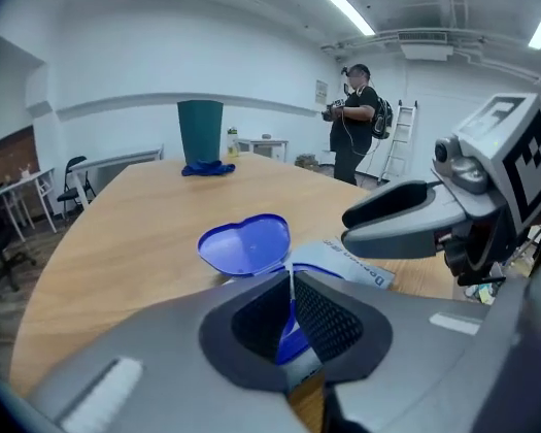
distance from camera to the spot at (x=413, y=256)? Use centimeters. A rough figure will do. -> 9 centimeters
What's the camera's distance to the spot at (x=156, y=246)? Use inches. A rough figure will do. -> 9 inches
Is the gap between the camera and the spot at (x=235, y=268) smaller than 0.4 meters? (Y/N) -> Y
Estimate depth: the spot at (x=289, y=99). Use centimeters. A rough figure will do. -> 261 centimeters
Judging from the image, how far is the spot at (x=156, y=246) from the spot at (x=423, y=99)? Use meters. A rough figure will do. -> 4.20 meters
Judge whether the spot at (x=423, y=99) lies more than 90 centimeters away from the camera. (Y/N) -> Y
